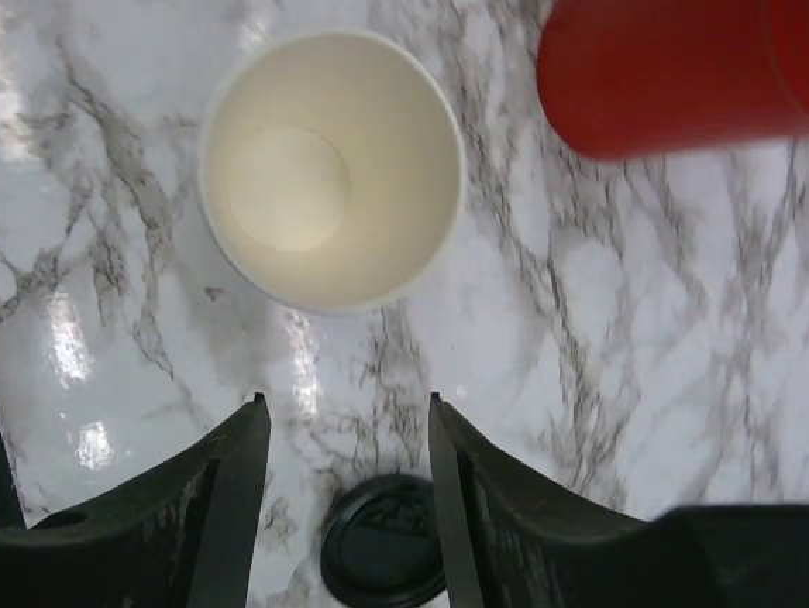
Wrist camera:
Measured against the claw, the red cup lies right.
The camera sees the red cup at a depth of 0.241 m.
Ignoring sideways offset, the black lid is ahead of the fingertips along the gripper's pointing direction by 0.032 m.
